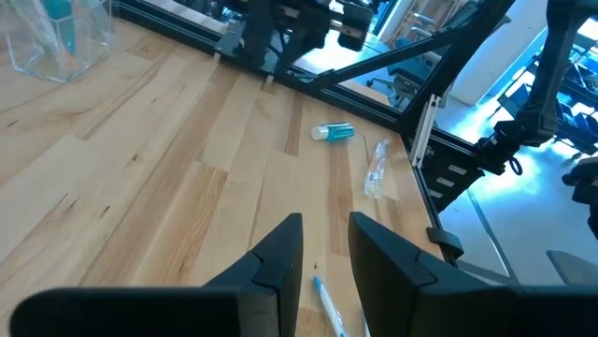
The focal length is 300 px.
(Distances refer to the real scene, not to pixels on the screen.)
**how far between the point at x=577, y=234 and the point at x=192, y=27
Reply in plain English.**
The distance separating the point at x=577, y=234 and the point at x=192, y=27 is roughly 353.9 cm.

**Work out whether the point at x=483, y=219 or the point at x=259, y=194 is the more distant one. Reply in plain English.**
Seen from the camera, of the point at x=483, y=219 and the point at x=259, y=194 the further one is the point at x=483, y=219.

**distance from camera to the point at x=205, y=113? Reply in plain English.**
In camera coordinates, the point at x=205, y=113 has a depth of 44.5 cm.

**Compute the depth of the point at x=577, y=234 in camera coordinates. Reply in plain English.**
The depth at the point at x=577, y=234 is 270.2 cm.

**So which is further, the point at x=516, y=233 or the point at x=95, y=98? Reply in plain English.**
Between the point at x=516, y=233 and the point at x=95, y=98, the one lying at greater depth is the point at x=516, y=233.

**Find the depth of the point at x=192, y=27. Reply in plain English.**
From the lens, the point at x=192, y=27 is about 59.6 cm away.

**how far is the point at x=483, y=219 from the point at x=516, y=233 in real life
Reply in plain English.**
The distance of the point at x=516, y=233 from the point at x=483, y=219 is about 30.2 cm.

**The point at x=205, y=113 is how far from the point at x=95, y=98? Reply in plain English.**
From the point at x=95, y=98 to the point at x=205, y=113 it is 13.6 cm.

